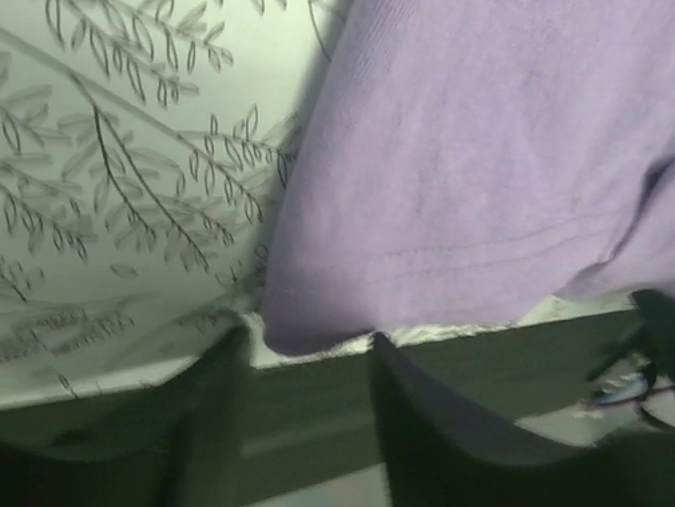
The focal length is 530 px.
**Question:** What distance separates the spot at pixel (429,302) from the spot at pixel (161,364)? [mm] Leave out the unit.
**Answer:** 77

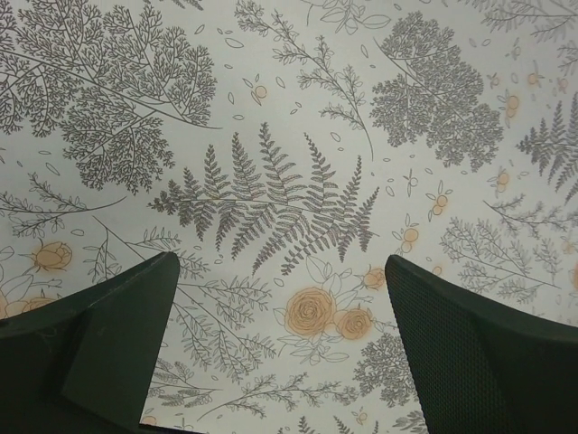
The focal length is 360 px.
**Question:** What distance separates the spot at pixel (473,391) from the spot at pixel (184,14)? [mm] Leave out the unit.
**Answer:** 223

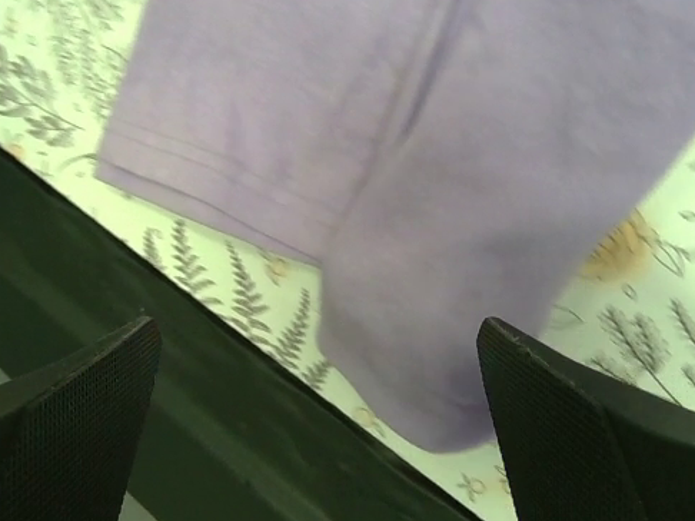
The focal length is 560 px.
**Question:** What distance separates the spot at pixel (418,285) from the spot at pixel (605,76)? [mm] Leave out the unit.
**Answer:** 92

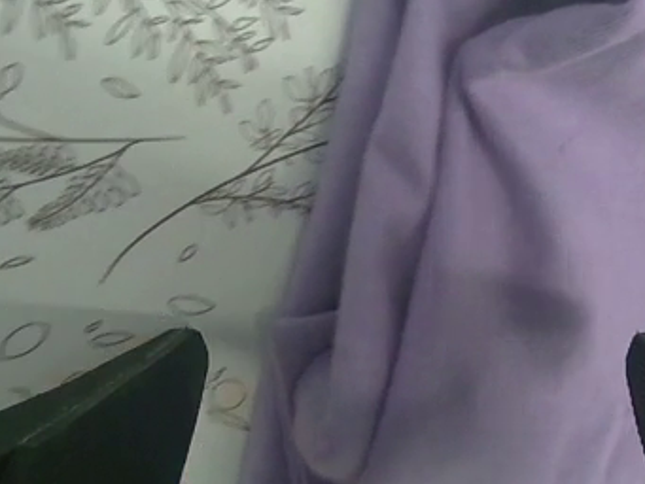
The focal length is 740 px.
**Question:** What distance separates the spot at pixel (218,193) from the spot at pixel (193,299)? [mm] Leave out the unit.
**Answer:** 22

